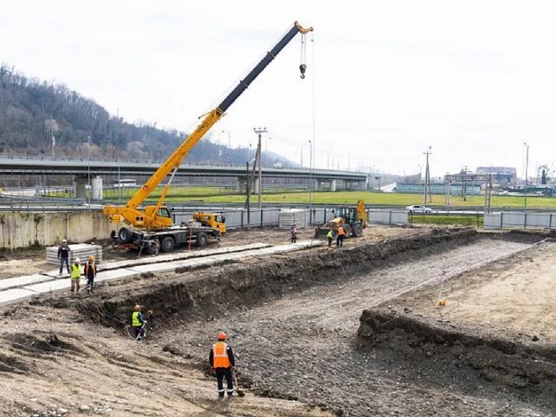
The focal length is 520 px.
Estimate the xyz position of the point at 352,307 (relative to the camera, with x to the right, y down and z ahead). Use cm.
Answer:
(273, 361, 1919)

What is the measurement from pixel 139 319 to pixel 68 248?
759 cm

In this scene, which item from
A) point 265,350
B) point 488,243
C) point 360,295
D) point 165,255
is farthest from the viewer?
point 488,243

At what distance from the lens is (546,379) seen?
40.7ft

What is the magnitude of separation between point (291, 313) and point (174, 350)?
5.41m

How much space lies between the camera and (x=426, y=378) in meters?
13.1

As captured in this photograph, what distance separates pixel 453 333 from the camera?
1413 cm

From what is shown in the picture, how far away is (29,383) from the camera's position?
400 inches

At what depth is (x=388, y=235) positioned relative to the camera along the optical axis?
35.9 metres

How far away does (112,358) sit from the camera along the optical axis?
12.6m

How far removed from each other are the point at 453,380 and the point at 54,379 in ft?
30.2

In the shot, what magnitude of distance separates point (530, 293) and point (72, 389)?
53.8 feet

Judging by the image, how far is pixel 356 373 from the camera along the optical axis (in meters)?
13.2

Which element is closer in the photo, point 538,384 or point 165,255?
point 538,384

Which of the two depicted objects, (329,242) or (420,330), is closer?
(420,330)

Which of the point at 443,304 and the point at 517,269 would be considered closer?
the point at 443,304

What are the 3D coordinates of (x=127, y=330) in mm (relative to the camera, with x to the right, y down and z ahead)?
(-4591, 3710, 15905)

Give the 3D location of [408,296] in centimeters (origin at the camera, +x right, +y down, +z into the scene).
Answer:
(468, 314, 1878)

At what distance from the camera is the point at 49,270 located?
21.7 meters

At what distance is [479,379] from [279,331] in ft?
19.0

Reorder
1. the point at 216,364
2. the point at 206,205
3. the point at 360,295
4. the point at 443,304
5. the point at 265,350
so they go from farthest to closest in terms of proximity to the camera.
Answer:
the point at 206,205, the point at 360,295, the point at 443,304, the point at 265,350, the point at 216,364

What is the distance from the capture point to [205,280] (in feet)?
64.7

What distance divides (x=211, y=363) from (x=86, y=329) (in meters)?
5.46
